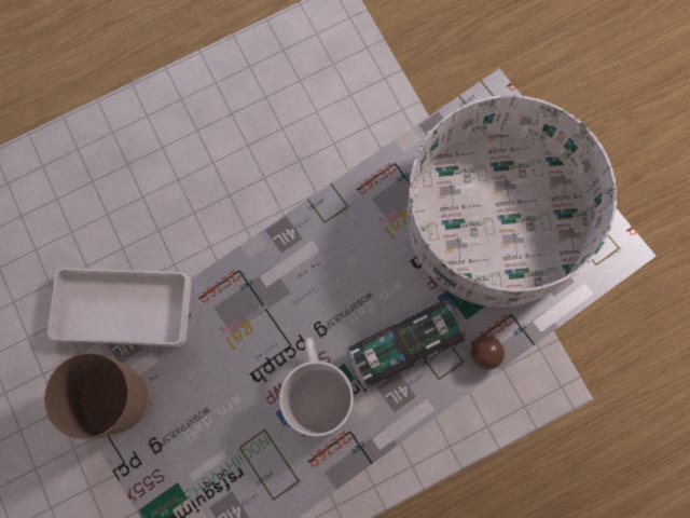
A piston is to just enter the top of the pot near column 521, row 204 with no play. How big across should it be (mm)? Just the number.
221

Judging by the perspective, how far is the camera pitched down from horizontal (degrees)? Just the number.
77

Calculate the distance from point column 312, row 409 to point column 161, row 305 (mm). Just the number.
226

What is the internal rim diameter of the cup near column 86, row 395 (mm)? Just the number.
90

